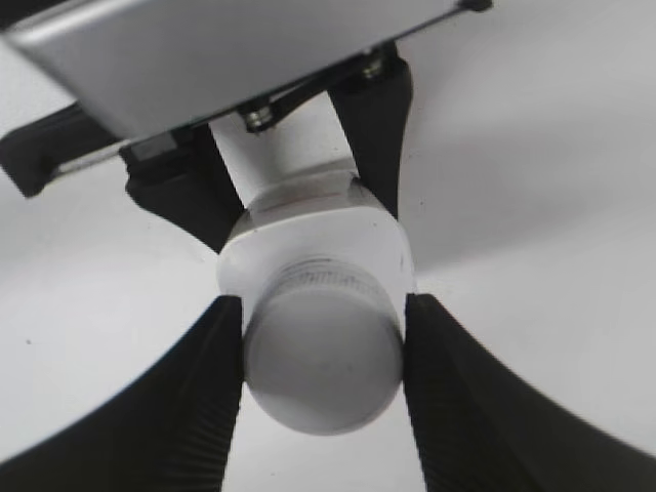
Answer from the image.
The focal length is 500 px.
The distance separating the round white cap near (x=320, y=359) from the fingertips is 0.8 cm.
